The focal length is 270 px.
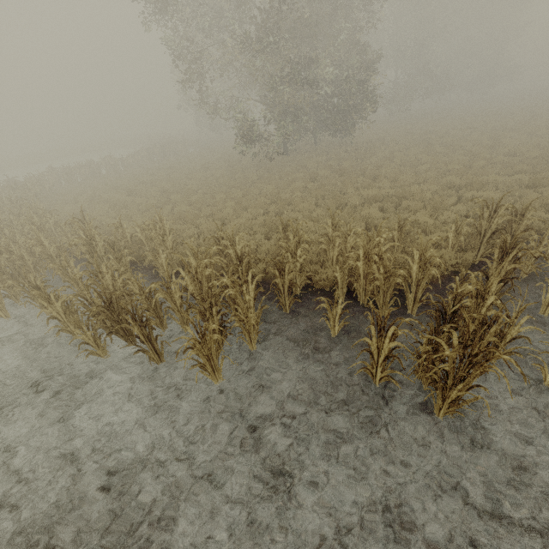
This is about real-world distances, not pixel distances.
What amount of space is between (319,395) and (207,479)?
87.3 inches

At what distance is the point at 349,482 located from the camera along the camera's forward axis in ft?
12.8

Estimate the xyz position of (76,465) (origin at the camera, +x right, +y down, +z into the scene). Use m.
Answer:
(-3.29, 3.18, 4.57)

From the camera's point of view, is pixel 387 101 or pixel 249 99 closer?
pixel 249 99

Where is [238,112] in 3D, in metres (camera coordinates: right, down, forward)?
(-2.26, -10.27, 17.44)

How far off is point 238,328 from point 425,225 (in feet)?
23.5

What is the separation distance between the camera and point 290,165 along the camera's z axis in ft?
66.5

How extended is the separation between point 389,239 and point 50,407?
9277mm

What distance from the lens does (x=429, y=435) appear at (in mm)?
4258

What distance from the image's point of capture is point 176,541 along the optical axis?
11.8 feet

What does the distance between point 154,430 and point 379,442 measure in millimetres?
3823

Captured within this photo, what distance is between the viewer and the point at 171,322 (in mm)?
7270

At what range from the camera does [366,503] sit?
3.68 metres

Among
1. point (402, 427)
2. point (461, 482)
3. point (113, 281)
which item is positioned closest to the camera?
point (461, 482)

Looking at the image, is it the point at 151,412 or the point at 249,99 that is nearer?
the point at 151,412

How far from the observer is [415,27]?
32.5m

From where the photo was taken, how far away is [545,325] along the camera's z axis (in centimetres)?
569

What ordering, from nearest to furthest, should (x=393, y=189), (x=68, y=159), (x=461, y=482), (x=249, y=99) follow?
(x=461, y=482)
(x=393, y=189)
(x=249, y=99)
(x=68, y=159)

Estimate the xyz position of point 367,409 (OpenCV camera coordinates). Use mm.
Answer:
(1595, 2315, 4703)

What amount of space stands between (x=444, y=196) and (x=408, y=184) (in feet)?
5.98

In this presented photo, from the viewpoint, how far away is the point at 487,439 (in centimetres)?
411

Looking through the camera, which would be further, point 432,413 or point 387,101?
point 387,101
